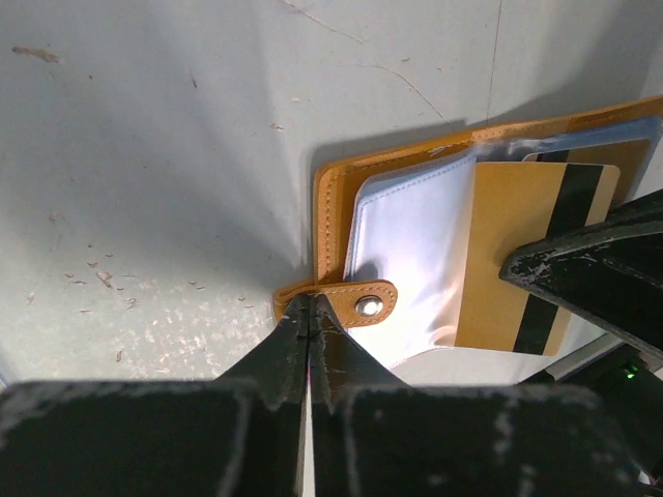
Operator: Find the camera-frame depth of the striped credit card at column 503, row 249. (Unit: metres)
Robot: Roughly 0.176 metres.
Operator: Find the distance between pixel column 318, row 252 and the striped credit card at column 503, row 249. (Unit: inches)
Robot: They're about 3.1 inches apart.
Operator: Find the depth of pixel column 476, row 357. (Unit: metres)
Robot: It's 0.246 metres away.
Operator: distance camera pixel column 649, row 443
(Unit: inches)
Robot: It's roughly 12.5 inches from the lens.
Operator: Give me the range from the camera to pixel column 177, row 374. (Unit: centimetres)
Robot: That's 14.5 centimetres.
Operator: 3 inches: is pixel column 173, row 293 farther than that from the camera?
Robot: yep
